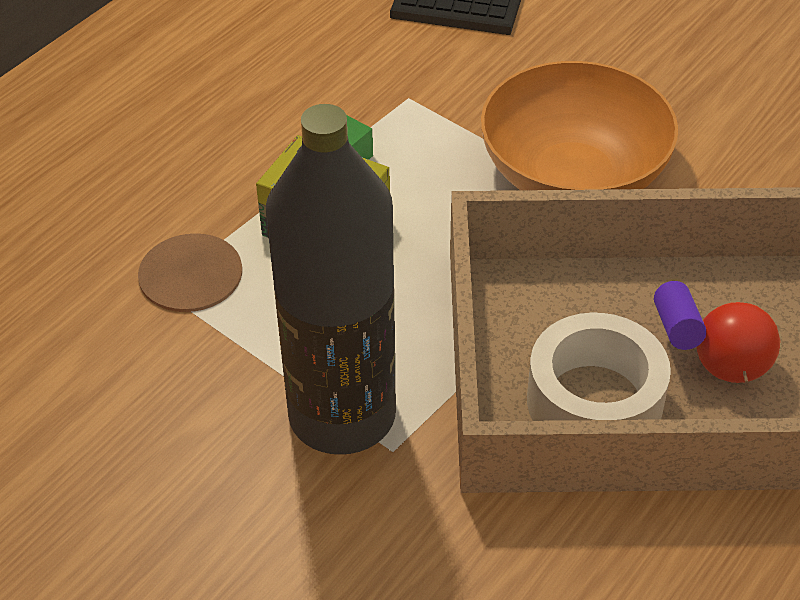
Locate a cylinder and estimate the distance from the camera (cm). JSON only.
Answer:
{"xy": [679, 315], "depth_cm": 112.1}

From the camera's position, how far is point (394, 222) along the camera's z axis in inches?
50.79

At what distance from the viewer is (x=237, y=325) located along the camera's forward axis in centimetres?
120.7

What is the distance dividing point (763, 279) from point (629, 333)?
0.577 feet

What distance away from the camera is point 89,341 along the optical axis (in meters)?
1.20

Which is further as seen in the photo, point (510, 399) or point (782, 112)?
point (782, 112)

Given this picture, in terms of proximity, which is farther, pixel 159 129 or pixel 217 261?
pixel 159 129

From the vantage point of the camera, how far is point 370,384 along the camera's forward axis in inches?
41.83

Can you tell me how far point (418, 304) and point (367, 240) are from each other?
279 mm

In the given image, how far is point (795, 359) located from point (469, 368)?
0.963ft

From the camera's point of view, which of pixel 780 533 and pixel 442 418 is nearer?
pixel 780 533

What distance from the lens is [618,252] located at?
4.097 ft

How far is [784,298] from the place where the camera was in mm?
1220

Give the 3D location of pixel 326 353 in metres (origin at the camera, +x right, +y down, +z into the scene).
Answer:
(-0.054, 0.039, 1.023)

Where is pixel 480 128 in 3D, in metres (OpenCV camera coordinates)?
(0.079, -0.168, 1.377)

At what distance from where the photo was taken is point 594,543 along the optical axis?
106.0 cm

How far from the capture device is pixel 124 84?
1.43m

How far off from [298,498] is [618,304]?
1.091ft
